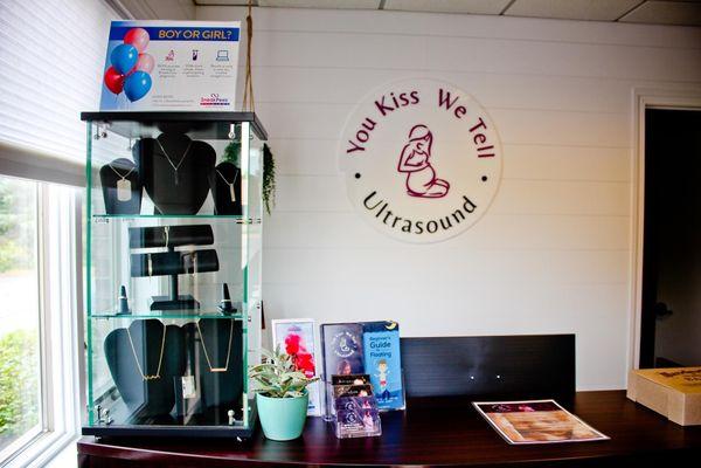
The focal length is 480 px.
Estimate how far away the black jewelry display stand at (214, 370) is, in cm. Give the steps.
Endpoints: (213, 318), (220, 408)
Real span ≈ 27.7 cm
Apparent span = √((220 − 213)² + (408 − 318)²) = 90 px
Distance = focal length × real span / apparent span = 480 × 27.7 / 90 = 147.7 cm
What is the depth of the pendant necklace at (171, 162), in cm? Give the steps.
Endpoints: (157, 138), (178, 184)
Real span ≈ 16.0 cm
Apparent span = √((178 − 157)² + (184 − 138)²) = 51 px
Distance = focal length × real span / apparent span = 480 × 16.0 / 51 = 150.6 cm
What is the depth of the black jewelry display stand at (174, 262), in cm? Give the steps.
Endpoints: (130, 267), (219, 267)
Real span ≈ 27.7 cm
Apparent span = 219 − 130 = 89 px
Distance = focal length × real span / apparent span = 480 × 27.7 / 89 = 149.4 cm
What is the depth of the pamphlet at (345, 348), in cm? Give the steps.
Endpoints: (329, 323), (329, 382)
Real span ≈ 19.6 cm
Apparent span = 382 − 323 = 59 px
Distance = focal length × real span / apparent span = 480 × 19.6 / 59 = 159.5 cm
